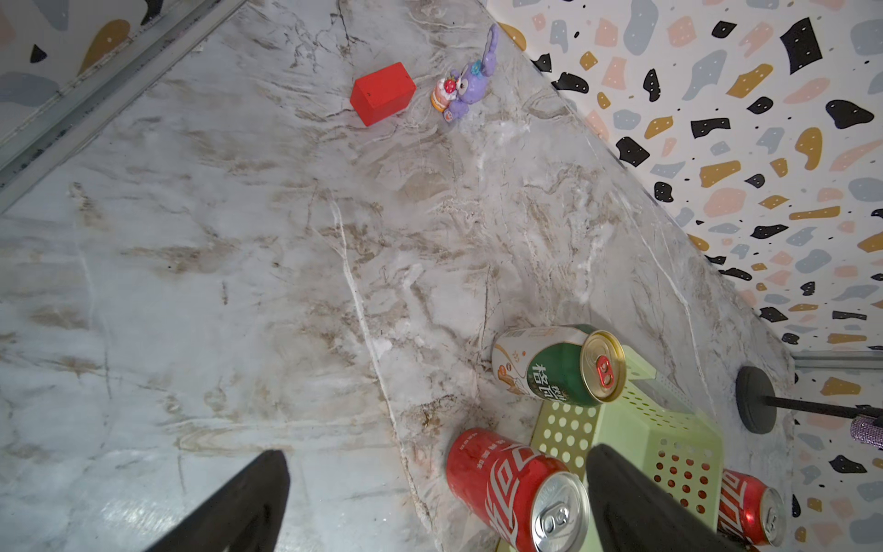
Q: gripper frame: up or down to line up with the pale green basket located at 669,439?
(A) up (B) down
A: (B) down
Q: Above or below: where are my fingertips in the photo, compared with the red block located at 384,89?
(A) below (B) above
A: (A) below
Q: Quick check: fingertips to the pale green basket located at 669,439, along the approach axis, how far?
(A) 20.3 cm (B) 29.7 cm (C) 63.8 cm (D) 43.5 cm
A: (A) 20.3 cm
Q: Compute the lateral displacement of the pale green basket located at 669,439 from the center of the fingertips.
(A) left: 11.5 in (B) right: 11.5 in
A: (B) right: 11.5 in
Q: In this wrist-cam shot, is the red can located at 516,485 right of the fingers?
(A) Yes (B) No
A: (A) Yes
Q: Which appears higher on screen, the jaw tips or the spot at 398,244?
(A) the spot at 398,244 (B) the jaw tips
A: (A) the spot at 398,244
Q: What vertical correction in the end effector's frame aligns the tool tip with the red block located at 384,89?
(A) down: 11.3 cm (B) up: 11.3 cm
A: (B) up: 11.3 cm
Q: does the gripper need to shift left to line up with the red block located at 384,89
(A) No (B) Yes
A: (B) Yes
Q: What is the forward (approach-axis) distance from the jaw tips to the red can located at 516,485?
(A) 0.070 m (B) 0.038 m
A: (A) 0.070 m
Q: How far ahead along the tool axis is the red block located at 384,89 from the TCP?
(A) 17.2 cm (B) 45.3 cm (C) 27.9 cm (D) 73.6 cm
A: (C) 27.9 cm
